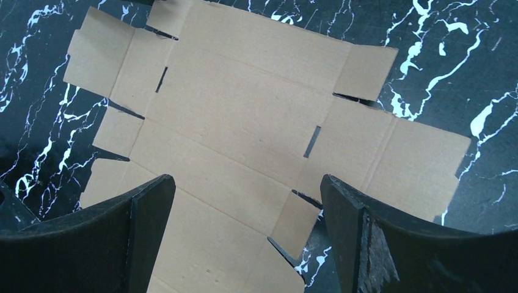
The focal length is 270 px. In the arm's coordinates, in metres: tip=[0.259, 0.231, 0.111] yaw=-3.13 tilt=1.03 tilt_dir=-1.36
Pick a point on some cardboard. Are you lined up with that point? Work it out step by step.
Cardboard: pixel (229, 88)
Where the gripper would land, going straight down: (282, 181)
Offset right in the image ≈ -0.051 m
Offset up in the image ≈ 0.092 m
Image right, in the arm's axes = (cos(yaw), sin(yaw)) = (cos(-3.13), sin(-3.13)) = (-1.000, -0.012)
Image up, in the arm's axes = (-sin(yaw), cos(yaw)) = (0.012, -1.000)
Move = offset right × image right + offset up × image up = -0.051 × (-1.000, -0.012) + 0.092 × (0.012, -1.000) = (0.052, -0.091) m
Goal = tip + move = (0.259, 0.231) + (0.052, -0.091) = (0.311, 0.140) m
Distance to move = √(0.052² + (-0.091)²) = 0.105 m
Lined up (within 0.02 m)? 0.105 ≥ 0.02, so no
